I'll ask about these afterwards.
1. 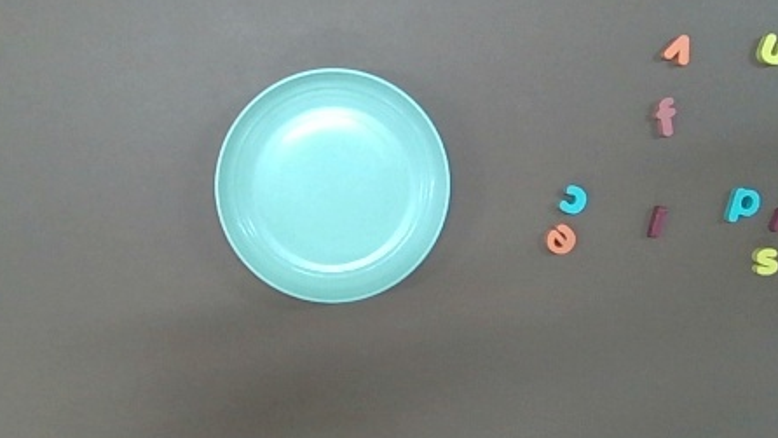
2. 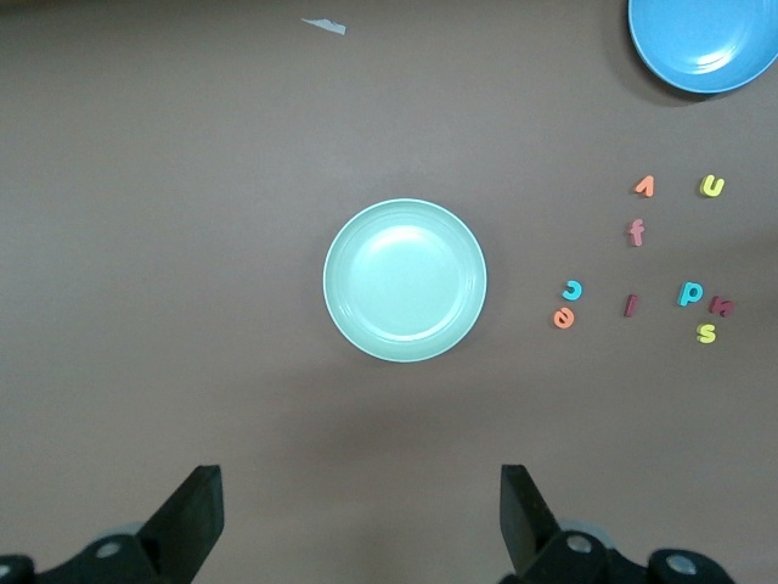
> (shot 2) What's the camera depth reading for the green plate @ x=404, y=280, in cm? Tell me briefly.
Maybe 58.8 cm.
